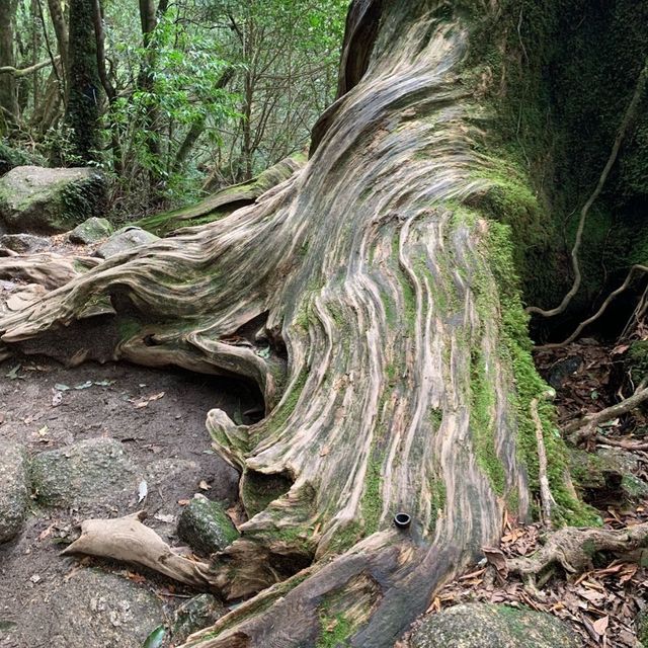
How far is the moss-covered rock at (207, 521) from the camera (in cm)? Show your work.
Edges: (185, 504), (229, 545)
True size ~ 29.1 cm
Size in pixels = sqrt((229 - 185)**2 + (545 - 504)**2) = 60 px
Focal length ~ 560 px
Distance = focal length * true size / size in pixels = 560 * 29.1 / 60 = 271.6 cm
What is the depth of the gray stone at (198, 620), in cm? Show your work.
Edges: (170, 639), (224, 605)
True size ~ 27.1 cm
Size in pixels = sqrt((224 - 170)**2 + (639 - 605)**2) = 64 px
Distance = focal length * true size / size in pixels = 560 * 27.1 / 64 = 237.1 cm
